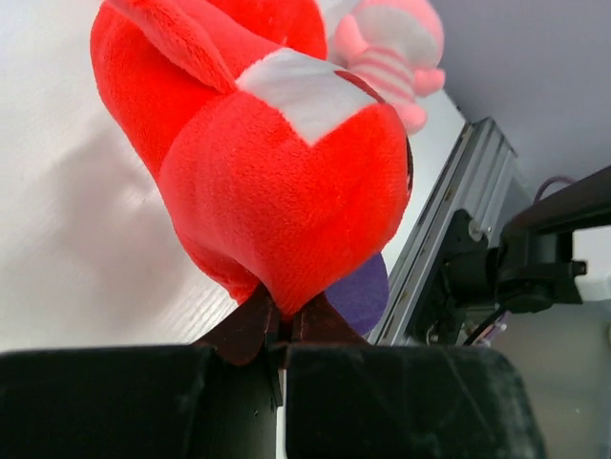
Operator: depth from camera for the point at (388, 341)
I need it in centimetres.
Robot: ~38.8 cm.
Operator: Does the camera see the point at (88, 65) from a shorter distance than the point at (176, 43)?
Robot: Nope.
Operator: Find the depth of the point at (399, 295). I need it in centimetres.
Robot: ~41.4 cm.
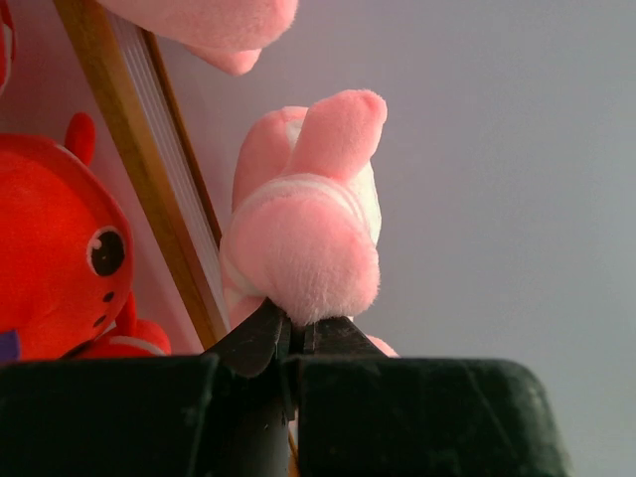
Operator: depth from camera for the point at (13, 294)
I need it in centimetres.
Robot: ~13.4 cm.
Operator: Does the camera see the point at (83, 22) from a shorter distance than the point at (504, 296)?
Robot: Yep.
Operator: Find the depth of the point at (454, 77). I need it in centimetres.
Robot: ~29.7 cm.
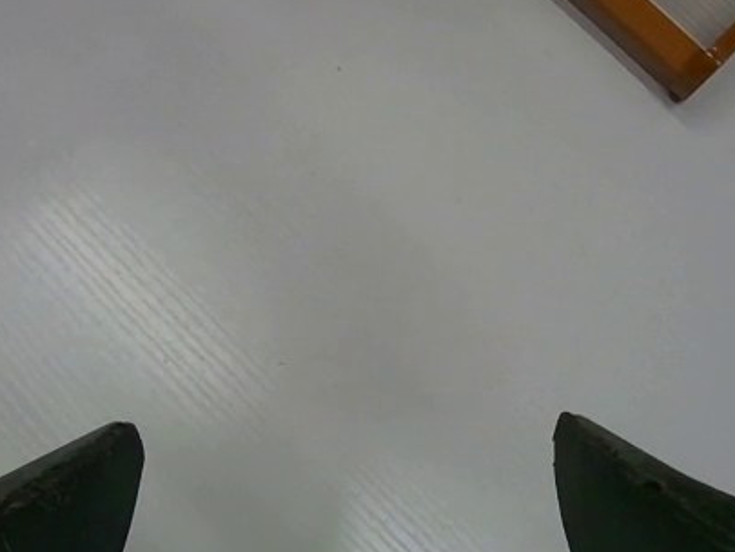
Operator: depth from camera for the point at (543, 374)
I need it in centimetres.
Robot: ~33.7 cm.
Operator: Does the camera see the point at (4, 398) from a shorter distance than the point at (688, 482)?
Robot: Nope.
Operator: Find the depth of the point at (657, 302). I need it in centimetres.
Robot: ~35.9 cm.
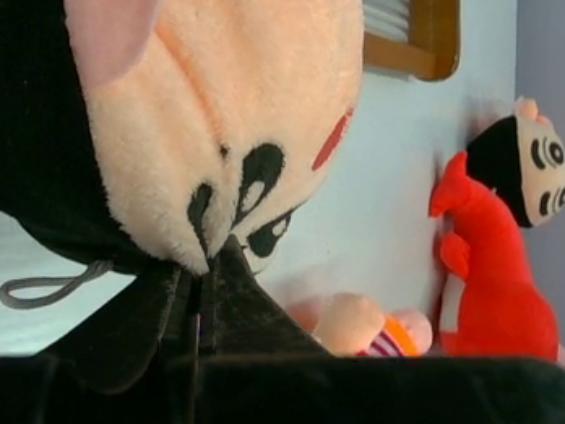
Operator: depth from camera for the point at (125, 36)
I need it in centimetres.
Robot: ~10.3 cm.
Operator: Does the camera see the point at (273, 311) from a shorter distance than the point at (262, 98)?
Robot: Yep.
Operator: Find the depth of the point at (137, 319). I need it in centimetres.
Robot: ~9.0 cm.
